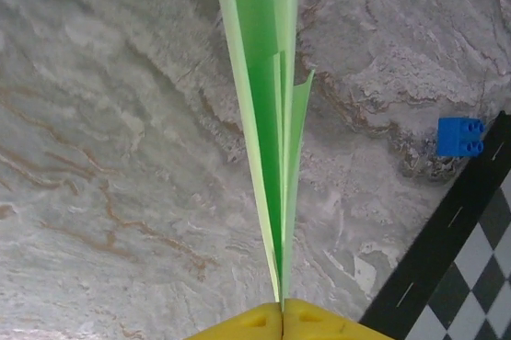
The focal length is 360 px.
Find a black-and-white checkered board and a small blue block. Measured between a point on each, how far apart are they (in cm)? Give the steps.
Black-and-white checkered board: at (498, 266), depth: about 30.5 cm
Small blue block: at (460, 136), depth: about 29.2 cm
Offset in the image plane: about 11.7 cm
Depth offset = 30.5 - 29.2 = 1.3 cm
Straight-line distance = sqrt(offset in the image plane^2 + depth offset^2) = sqrt(11.7^2 + 1.3^2) = 11.8 cm
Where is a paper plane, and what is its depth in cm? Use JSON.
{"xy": [263, 101], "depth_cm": 8.9}
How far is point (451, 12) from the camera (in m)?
0.298
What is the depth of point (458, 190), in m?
0.315
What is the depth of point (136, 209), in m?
0.183
